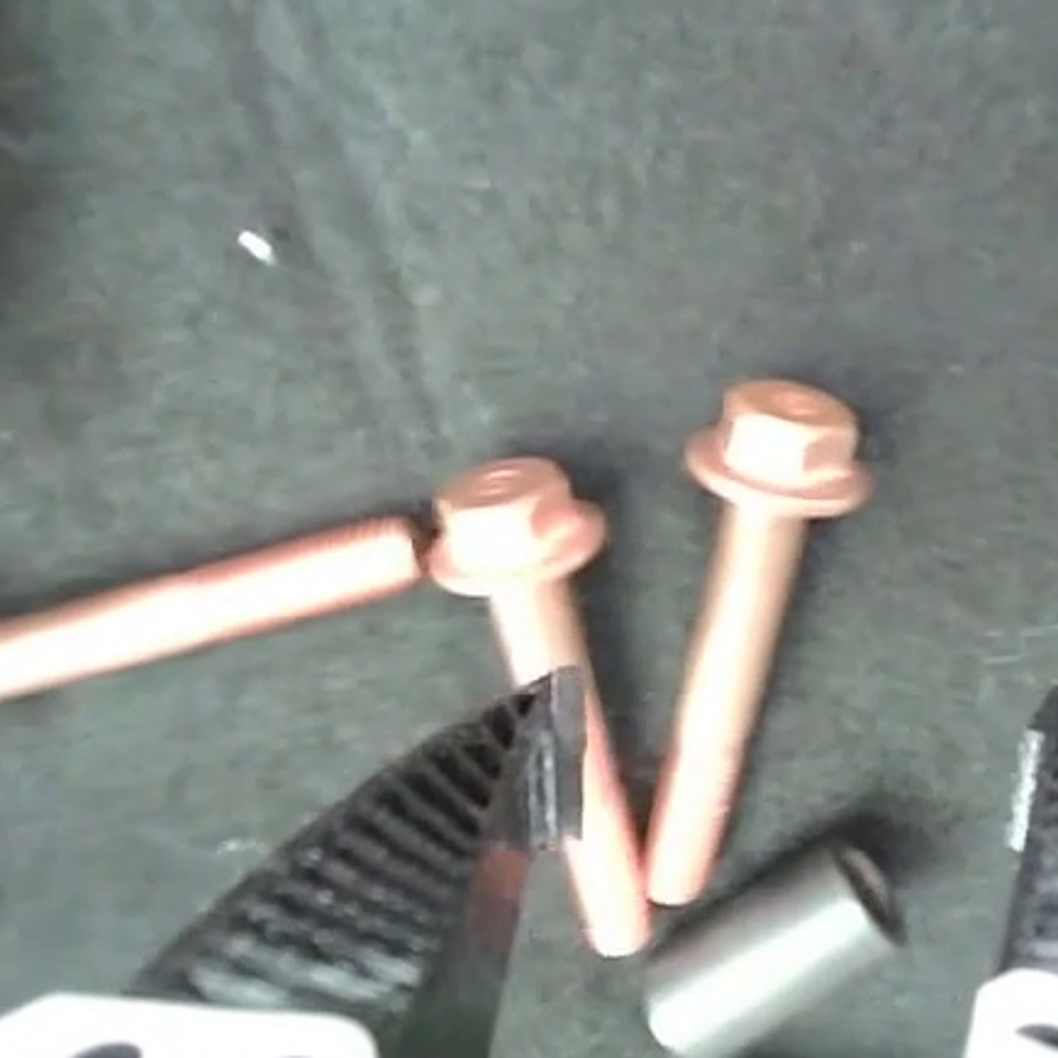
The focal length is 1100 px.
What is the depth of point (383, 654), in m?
0.145
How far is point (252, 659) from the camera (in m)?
0.144
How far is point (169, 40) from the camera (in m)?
0.112
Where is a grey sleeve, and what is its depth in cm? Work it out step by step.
Position in the image: (771, 961)
Opposite edges: (652, 1030), (883, 876)
Size in pixels = √((883 − 652)² + (1030 − 876)²) = 278 px
Physical size ≈ 4.1 cm
Distance = focal length × physical size / size in pixels = 1100 × 4.1 / 278 = 16.2 cm
